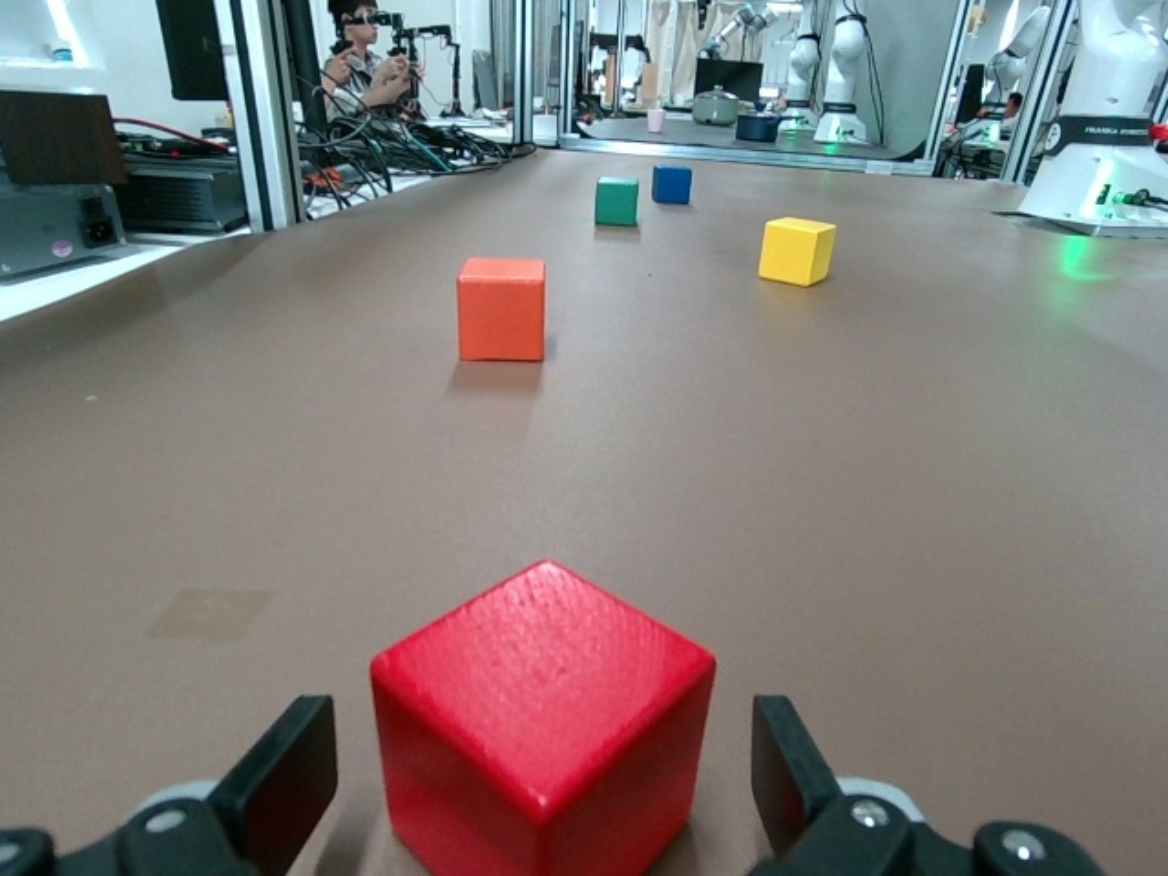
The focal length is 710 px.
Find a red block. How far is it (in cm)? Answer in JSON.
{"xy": [542, 730], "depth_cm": 11.6}
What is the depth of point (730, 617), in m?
0.221
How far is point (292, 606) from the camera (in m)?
0.216
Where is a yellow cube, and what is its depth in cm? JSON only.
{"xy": [800, 250], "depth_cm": 61.2}
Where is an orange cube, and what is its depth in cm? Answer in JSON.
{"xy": [502, 305], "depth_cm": 40.1}
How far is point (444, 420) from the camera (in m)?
0.339
